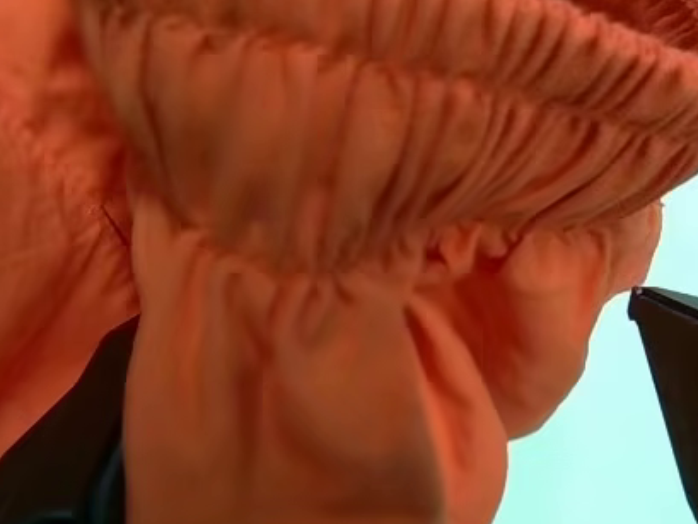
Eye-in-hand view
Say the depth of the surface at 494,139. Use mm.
The camera is 63 mm from the surface at 494,139.

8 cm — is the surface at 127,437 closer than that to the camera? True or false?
true

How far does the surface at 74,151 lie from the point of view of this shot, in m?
The camera is 0.096 m from the surface at 74,151.

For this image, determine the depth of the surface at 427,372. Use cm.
It's about 7.6 cm away.

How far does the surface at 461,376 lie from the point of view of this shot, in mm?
The surface at 461,376 sits about 77 mm away.

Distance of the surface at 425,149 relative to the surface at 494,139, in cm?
About 0.7 cm, straight-line.

